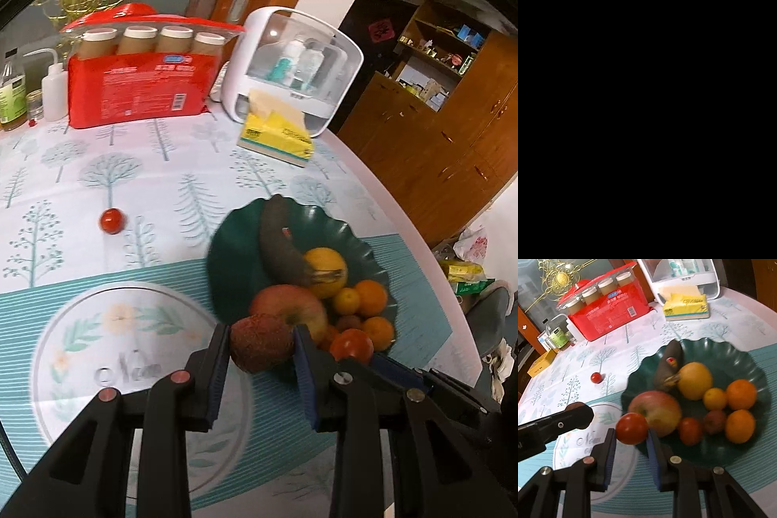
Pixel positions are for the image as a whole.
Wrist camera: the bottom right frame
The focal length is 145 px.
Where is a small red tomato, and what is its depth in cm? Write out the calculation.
Pixel: (631, 428)
Edge pixels: (628, 444), (636, 413)
Apparent size = sqrt((636 - 628)^2 + (444 - 413)^2) = 32 px
Physical size ≈ 2.8 cm
Depth = focal length * physical size / apparent size = 145 * 2.8 / 32 = 12.7 cm
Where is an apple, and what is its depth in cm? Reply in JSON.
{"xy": [655, 409], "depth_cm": 16.4}
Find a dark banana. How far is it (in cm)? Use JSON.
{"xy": [669, 368], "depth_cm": 21.5}
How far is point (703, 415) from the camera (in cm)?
18.7
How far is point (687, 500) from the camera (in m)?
0.05
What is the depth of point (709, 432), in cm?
15.7
